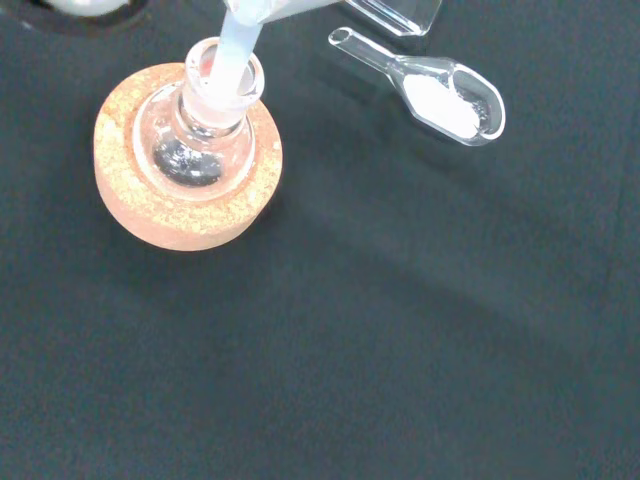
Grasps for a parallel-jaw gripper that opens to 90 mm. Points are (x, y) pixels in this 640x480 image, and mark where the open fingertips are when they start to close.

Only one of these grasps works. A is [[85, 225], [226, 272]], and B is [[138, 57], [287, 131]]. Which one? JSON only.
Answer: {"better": "B", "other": "slips"}

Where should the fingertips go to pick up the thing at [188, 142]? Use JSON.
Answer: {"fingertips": [[149, 59], [285, 117]]}

